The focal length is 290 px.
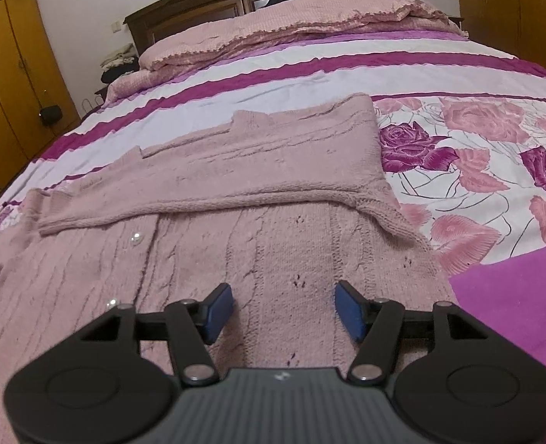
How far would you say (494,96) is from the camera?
299 mm

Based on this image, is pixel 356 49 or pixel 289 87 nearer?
pixel 289 87

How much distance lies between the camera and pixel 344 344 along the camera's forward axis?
126 mm

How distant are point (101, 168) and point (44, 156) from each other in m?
0.514

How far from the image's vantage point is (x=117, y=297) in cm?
18.5

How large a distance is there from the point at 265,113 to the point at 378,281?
30.7cm

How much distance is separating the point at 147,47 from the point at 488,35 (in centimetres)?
252.1

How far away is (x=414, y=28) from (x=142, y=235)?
1.253 m

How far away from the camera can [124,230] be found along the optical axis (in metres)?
0.240

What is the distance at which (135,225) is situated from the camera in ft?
0.788

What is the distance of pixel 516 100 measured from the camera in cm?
28.4

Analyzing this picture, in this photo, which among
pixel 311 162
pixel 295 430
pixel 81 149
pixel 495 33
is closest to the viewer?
pixel 295 430

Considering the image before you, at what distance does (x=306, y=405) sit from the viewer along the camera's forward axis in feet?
0.152

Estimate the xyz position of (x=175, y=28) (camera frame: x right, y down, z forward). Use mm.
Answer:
(-749, -1452, 1709)

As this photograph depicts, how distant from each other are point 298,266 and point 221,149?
185 millimetres

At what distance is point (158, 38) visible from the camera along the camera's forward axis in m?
1.755

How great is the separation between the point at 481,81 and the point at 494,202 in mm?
357

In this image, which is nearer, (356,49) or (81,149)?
(81,149)

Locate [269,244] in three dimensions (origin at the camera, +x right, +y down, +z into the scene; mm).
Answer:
(-2, 14, 183)

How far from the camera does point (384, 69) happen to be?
17.84 inches

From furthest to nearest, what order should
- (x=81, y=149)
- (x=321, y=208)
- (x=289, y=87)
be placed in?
(x=81, y=149), (x=289, y=87), (x=321, y=208)

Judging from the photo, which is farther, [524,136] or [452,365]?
[524,136]

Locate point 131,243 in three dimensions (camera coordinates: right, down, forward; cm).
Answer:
(-12.1, 1.8, 22.4)
